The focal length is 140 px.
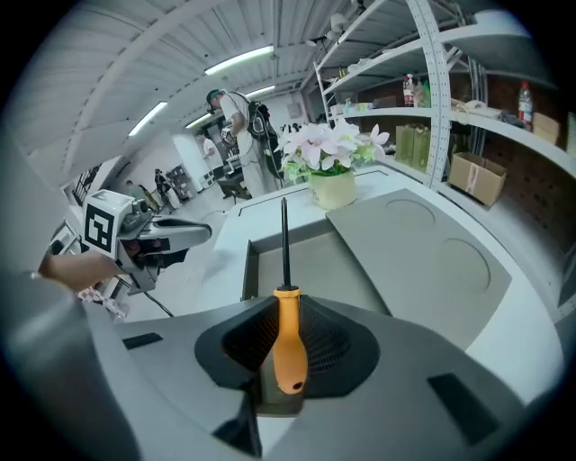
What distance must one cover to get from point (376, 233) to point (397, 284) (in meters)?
0.073

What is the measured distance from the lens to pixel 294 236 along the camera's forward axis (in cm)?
24.3

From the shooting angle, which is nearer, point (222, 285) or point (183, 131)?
point (222, 285)

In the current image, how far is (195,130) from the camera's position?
4370 mm

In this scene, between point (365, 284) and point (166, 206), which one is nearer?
point (365, 284)

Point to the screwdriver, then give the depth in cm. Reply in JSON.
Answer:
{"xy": [288, 347], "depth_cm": 9.5}

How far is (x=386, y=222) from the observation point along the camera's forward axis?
17.0cm

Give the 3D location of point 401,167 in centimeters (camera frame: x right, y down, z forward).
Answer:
(88.1, -50.0, 82.9)

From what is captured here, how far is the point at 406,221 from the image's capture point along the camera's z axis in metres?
0.160

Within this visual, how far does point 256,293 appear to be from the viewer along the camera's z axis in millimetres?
189

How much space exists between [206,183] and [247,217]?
229.15 inches

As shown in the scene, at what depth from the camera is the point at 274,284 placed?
197 mm

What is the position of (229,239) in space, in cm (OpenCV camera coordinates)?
(-15.0, 2.0, 33.1)

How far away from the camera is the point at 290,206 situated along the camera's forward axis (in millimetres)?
370

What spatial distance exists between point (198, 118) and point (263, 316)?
6663 millimetres

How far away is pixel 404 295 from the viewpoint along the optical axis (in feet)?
0.319

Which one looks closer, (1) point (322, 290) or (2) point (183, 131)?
(1) point (322, 290)

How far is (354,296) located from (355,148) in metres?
0.227
